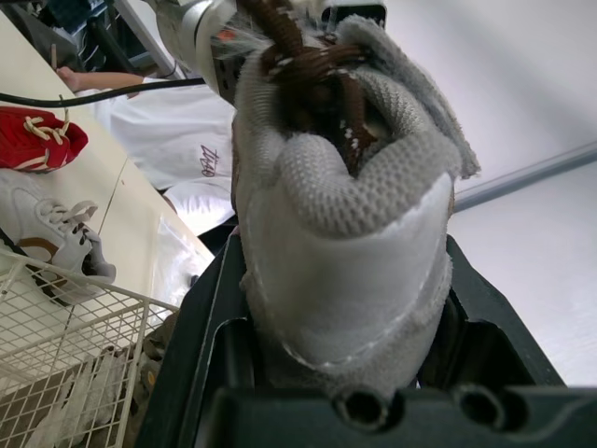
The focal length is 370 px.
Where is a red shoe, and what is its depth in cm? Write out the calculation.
Position in the image: (38, 142)
Edges: (39, 171), (45, 111)
Span in the image = √((45 - 39)² + (171 - 111)²) = 60 px
Actual span ≈ 6.8 cm
Depth = focal length × actual span / span in the image = 370 × 6.8 / 60 = 41.9 cm
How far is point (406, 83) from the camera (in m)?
0.068
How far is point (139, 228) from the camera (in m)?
0.575
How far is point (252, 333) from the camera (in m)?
0.065
